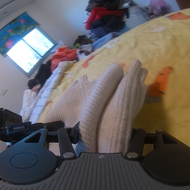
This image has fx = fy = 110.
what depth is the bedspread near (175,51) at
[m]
0.199 m

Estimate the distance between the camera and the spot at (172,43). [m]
0.218 m

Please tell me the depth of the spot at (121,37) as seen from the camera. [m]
0.540 m

